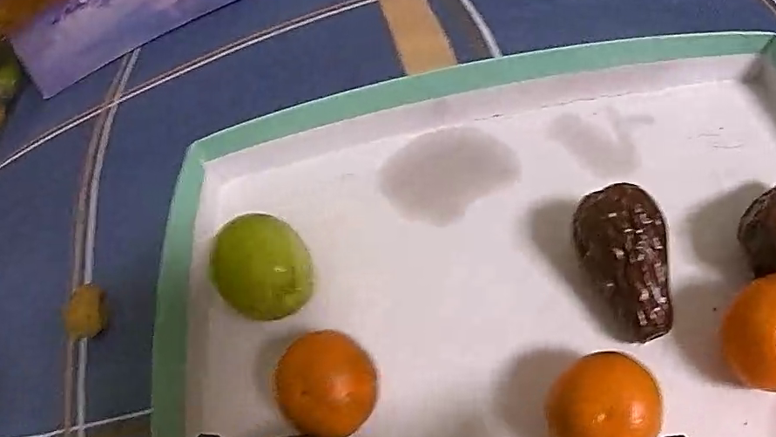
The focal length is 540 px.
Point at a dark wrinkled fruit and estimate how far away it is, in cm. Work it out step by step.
Location: (617, 223)
Edges: (604, 188), (654, 337)
Span in the image = sqrt((654 - 604)^2 + (337 - 188)^2) = 157 px
Real span ≈ 5.3 cm
Distance = focal length * real span / span in the image = 540 * 5.3 / 157 = 18.2 cm
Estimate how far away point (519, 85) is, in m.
0.22
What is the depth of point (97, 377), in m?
0.21
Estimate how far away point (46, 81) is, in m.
0.32
